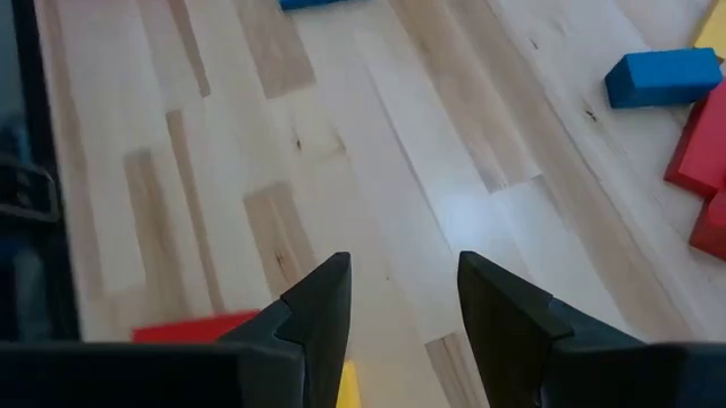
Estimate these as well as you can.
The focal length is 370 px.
Q: which way from the gripper is the narrow red block located at [697, 168] in the image, left or right?
A: right
Q: Does the blue block located at [659, 78] have to move left or right to be centred horizontally in the picture?
A: left
Q: Image question: is the narrow red block located at [697, 168] up or down from the blue block located at [659, 78]?
A: down
